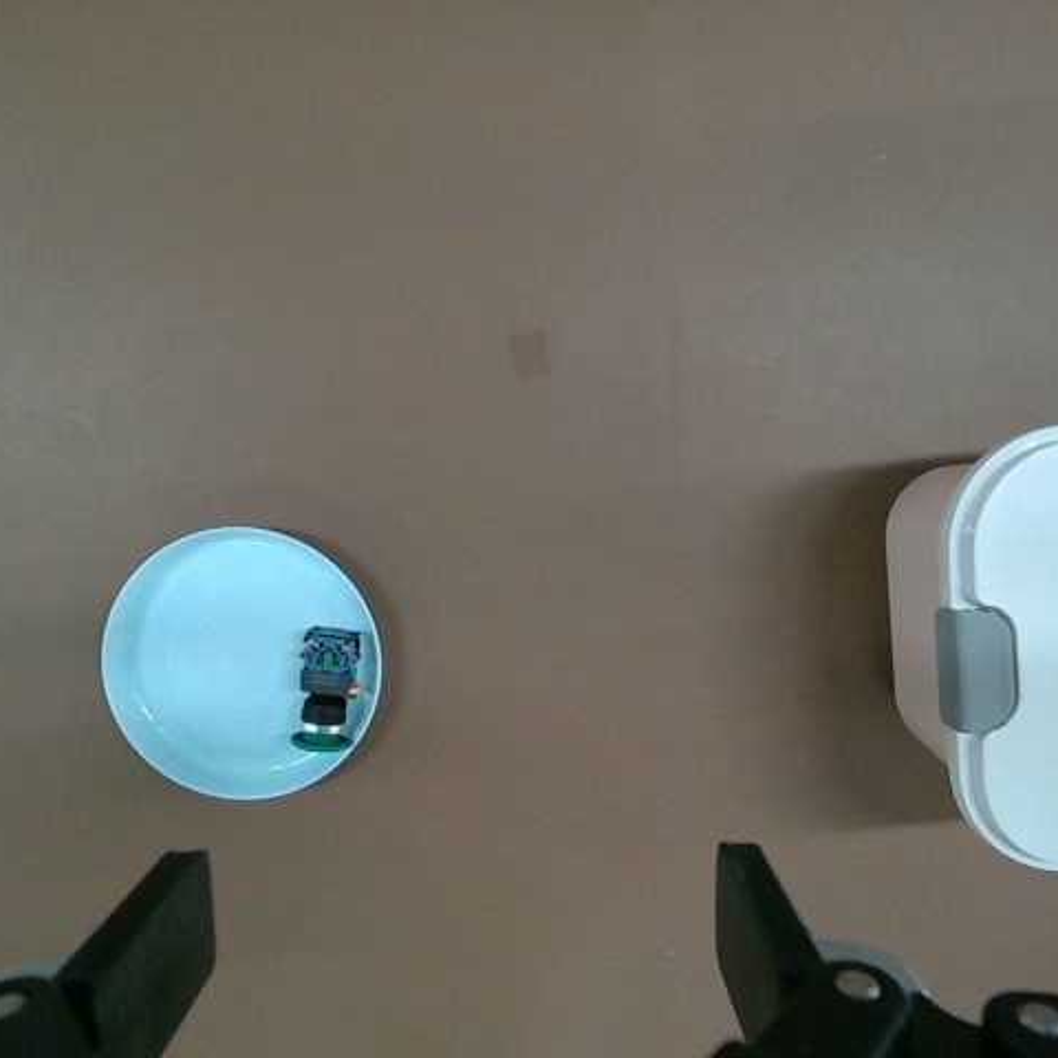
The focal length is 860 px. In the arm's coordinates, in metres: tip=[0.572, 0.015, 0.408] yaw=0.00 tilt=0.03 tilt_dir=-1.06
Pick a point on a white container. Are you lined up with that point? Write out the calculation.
White container: at (1052, 563)
Where the gripper would land: (500, 563)
Gap right in the image ≈ 0.281 m
Gap up in the image ≈ 0.015 m
Image right, in the arm's axes = (cos(yaw), sin(yaw)) = (cos(0.00), sin(0.00)) = (1.000, 0.000)
Image up, in the arm's axes = (-sin(yaw), cos(yaw)) = (0.000, 1.000)
Move = gap right × image right + gap up × image up = 0.281 × (1.000, 0.000) + 0.015 × (0.000, 1.000) = (0.281, 0.015) m
Goal = tip + move = (0.572, 0.015) + (0.281, 0.015) = (0.853, 0.030) m
Length of the move = √(0.281² + 0.015²) = 0.281 m
Lined up (within 0.02 m)? 0.281 ≥ 0.02, so no
